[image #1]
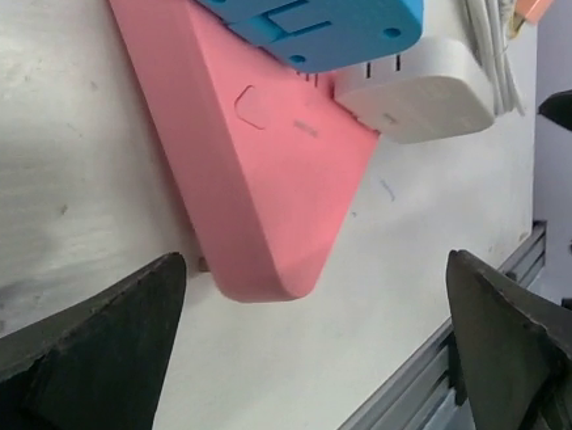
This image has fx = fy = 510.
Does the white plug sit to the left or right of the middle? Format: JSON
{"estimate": "right"}
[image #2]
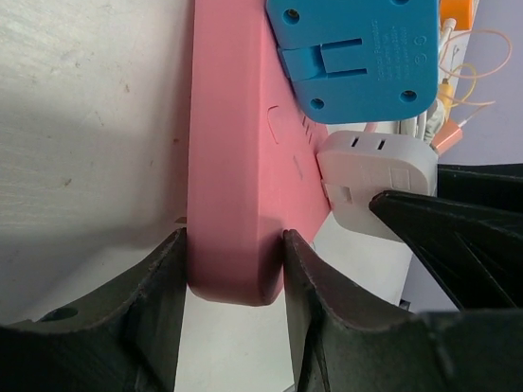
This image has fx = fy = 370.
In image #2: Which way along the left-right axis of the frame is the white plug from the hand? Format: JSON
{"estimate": "right"}
